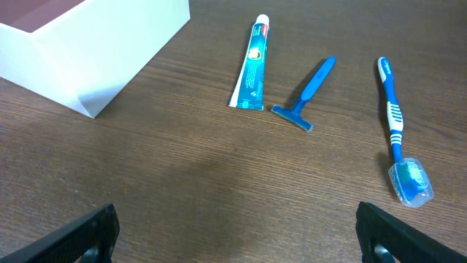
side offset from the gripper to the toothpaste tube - Right by 0.7 inches
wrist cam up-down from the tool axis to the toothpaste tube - Up by 1.2 inches
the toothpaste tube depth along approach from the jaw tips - 7.7 inches
